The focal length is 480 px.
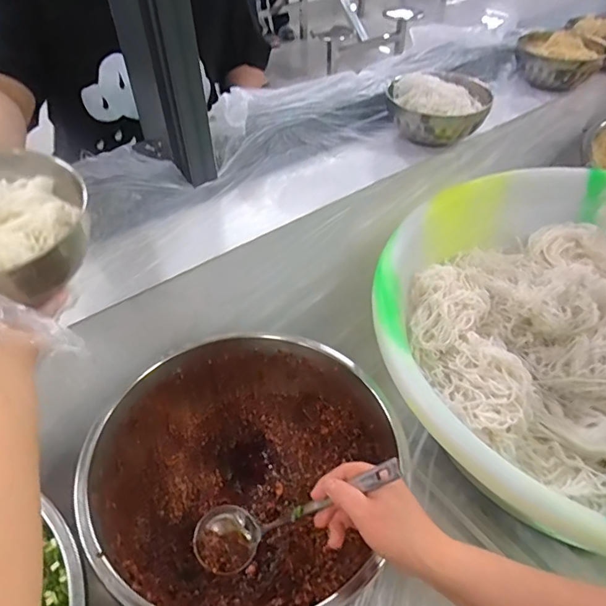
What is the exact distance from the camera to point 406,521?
377 mm

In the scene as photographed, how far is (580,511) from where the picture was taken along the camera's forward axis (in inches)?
17.03

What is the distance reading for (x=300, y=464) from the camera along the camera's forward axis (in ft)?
2.040

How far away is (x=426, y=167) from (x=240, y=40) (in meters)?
0.421

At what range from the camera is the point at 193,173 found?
0.681m

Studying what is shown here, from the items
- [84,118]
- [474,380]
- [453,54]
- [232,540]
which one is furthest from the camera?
[453,54]

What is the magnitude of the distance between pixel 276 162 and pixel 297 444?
418 millimetres

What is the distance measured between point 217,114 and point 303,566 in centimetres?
61.5

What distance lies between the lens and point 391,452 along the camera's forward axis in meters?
0.560

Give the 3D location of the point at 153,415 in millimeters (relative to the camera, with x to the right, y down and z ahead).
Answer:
(-194, 147, 626)

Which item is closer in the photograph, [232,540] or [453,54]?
[232,540]

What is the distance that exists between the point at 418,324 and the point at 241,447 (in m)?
0.298

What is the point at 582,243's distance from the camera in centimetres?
78.7

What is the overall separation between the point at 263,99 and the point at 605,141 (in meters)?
0.813

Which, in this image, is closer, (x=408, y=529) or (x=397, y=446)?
(x=408, y=529)

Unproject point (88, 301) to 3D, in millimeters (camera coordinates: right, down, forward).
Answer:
(-258, -2, 580)

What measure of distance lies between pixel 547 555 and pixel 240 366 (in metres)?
0.460

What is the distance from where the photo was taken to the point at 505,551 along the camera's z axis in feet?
1.965

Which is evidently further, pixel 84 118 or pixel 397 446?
pixel 84 118

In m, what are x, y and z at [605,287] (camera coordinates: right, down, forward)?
(0.474, -0.024, 0.754)

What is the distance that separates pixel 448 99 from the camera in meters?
0.750

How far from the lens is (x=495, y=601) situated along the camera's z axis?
345mm

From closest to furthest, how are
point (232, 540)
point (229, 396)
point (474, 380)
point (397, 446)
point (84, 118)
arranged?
point (232, 540), point (397, 446), point (474, 380), point (229, 396), point (84, 118)
